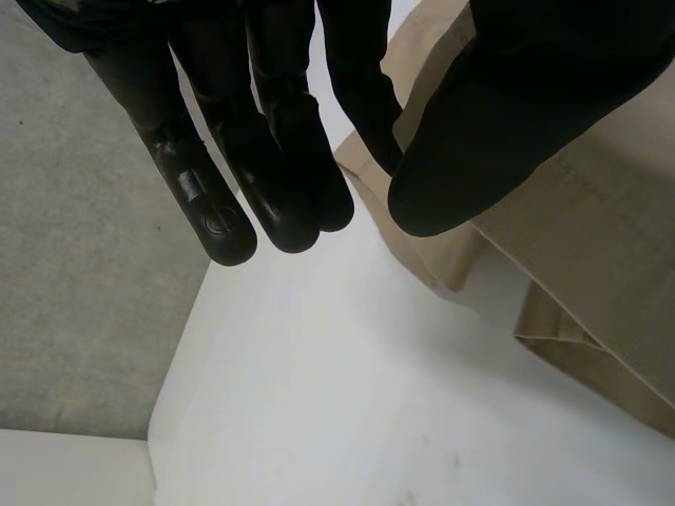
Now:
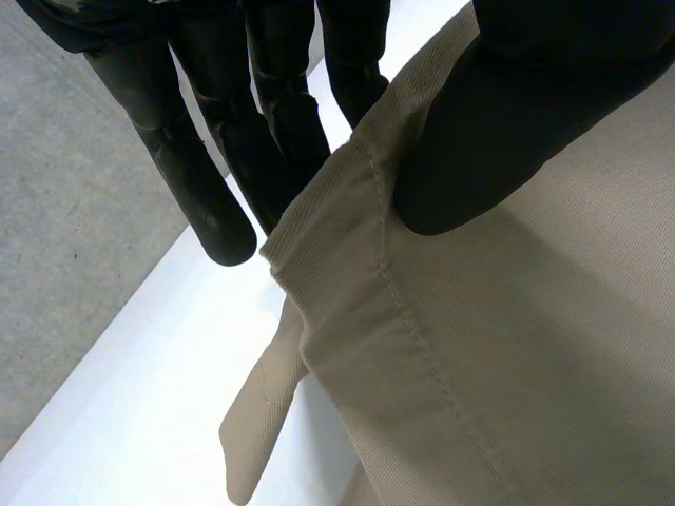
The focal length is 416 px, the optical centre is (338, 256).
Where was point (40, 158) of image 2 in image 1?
[105, 148]
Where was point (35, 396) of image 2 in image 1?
[164, 349]
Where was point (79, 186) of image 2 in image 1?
[143, 164]
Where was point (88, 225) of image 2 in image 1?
[160, 198]
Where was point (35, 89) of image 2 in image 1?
[80, 85]
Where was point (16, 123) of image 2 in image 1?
[76, 122]
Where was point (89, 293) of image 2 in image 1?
[179, 257]
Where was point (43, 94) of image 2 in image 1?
[88, 88]
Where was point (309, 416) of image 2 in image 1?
[405, 309]
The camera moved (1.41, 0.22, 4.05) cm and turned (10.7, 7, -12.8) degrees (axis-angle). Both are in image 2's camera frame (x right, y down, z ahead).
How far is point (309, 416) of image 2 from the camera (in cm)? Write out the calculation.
Match in image 1: (405, 309)
Lens distortion: small
Without the rotation = (405, 309) rotated by (-10.7, -7, 12.8) degrees = (333, 398)
Disparity in x = 333 - 309 = 24 px
Pixels from centre = 333 - 338 = -5 px
Depth = (focal length * move right - pixels from centre * move ahead) / disparity = (416 * 1.41 - (-5) * 4.05) / 24 = (586.56 - (-20.25)) / 24 = 606.81 / 24 = 25.3 cm
